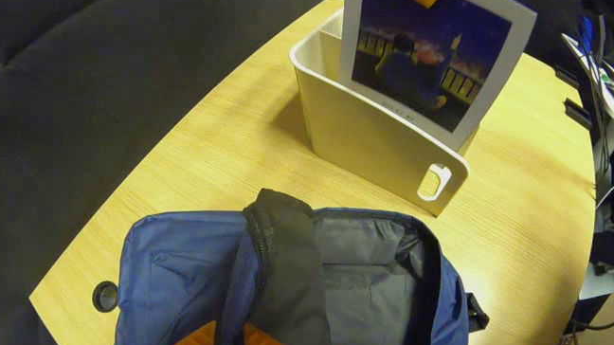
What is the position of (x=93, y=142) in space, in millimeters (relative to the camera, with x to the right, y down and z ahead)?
(-295, -57, 348)

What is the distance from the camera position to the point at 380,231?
0.375 m

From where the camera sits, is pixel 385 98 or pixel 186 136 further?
pixel 186 136

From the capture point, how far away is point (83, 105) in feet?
0.987

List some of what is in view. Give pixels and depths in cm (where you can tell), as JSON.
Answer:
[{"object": "schoolbag", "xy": [172, 284]}, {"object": "wooden table", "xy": [201, 152], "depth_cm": 49.5}, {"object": "white bookshelf", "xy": [371, 133], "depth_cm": 36.5}, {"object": "book", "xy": [428, 57], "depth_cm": 26.4}]

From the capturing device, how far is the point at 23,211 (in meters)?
0.270

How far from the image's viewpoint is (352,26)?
0.933ft

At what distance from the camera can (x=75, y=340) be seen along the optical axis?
1.009 ft

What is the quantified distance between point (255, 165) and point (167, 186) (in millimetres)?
152

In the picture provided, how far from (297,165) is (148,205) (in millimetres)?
255

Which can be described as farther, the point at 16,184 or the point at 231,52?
the point at 231,52

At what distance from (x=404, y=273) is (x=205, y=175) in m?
0.343

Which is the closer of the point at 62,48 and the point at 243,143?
the point at 62,48

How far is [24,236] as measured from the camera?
28.2 centimetres

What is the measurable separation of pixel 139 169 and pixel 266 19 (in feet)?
1.510

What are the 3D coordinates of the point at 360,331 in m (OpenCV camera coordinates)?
(0.077, 0.206, 0.313)

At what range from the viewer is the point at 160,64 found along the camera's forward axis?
394mm

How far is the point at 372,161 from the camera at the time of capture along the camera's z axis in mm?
414
